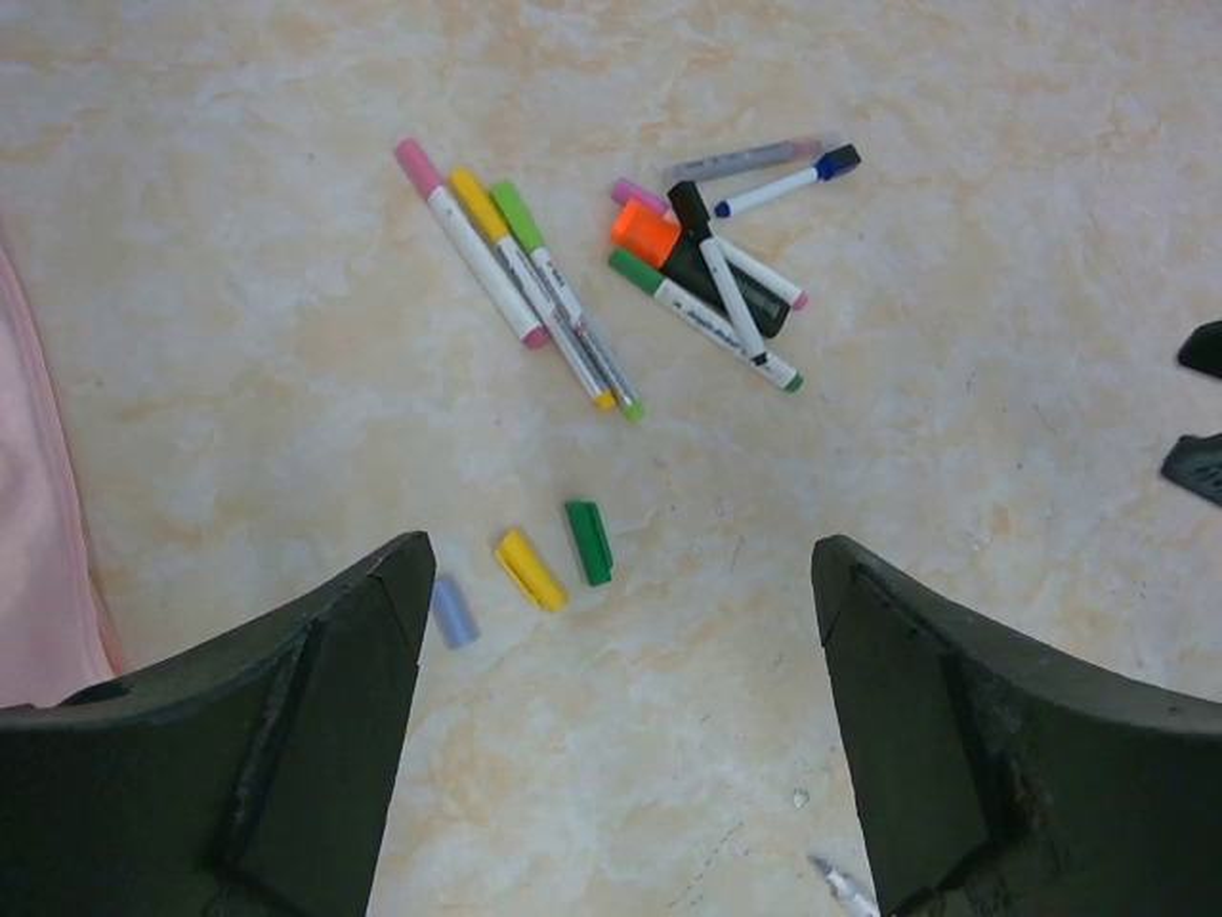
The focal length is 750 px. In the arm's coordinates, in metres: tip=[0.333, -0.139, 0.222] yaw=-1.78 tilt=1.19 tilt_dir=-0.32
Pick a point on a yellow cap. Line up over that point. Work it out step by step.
Yellow cap: pixel (516, 553)
Spot straight below the gripper: (514, 632)
Error right in the picture ≈ -0.001 m
Error up in the picture ≈ 0.035 m
Picture right, in the arm's axes = (cos(yaw), sin(yaw)) = (cos(-1.78), sin(-1.78)) = (-0.208, -0.978)
Picture up, in the arm's axes = (-sin(yaw), cos(yaw)) = (0.978, -0.208)
Move = error right · picture right + error up · picture up = -0.001 · (-0.208, -0.978) + 0.035 · (0.978, -0.208) = (0.034, -0.006) m
New position = tip + move = (0.333, -0.139) + (0.034, -0.006) = (0.367, -0.145) m
Length of the move = √(0.034² + (-0.006)²) = 0.035 m
Lined up to begin with (within 0.02 m)? 0.035 ≥ 0.02, so no
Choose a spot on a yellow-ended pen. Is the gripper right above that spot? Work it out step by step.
Yellow-ended pen: pixel (464, 182)
Spot straight below the gripper: (514, 632)
Error right in the picture ≈ -0.036 m
Error up in the picture ≈ 0.218 m
Picture right, in the arm's axes = (cos(yaw), sin(yaw)) = (cos(-1.78), sin(-1.78)) = (-0.208, -0.978)
Picture up, in the arm's axes = (-sin(yaw), cos(yaw)) = (0.978, -0.208)
Move = error right · picture right + error up · picture up = -0.036 · (-0.208, -0.978) + 0.218 · (0.978, -0.208) = (0.221, -0.010) m
New position = tip + move = (0.333, -0.139) + (0.221, -0.010) = (0.554, -0.149) m
Length of the move = √(0.221² + (-0.010)²) = 0.221 m
Lined up (within 0.02 m)? 0.221 ≥ 0.02, so no
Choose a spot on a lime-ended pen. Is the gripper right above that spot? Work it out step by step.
Lime-ended pen: pixel (506, 195)
Spot straight below the gripper: (514, 632)
Error right in the picture ≈ -0.015 m
Error up in the picture ≈ 0.215 m
Picture right, in the arm's axes = (cos(yaw), sin(yaw)) = (cos(-1.78), sin(-1.78)) = (-0.208, -0.978)
Picture up, in the arm's axes = (-sin(yaw), cos(yaw)) = (0.978, -0.208)
Move = error right · picture right + error up · picture up = -0.015 · (-0.208, -0.978) + 0.215 · (0.978, -0.208) = (0.213, -0.030) m
New position = tip + move = (0.333, -0.139) + (0.213, -0.030) = (0.546, -0.169) m
Length of the move = √(0.213² + (-0.030)²) = 0.215 m
Lined up (within 0.02 m)? 0.215 ≥ 0.02, so no
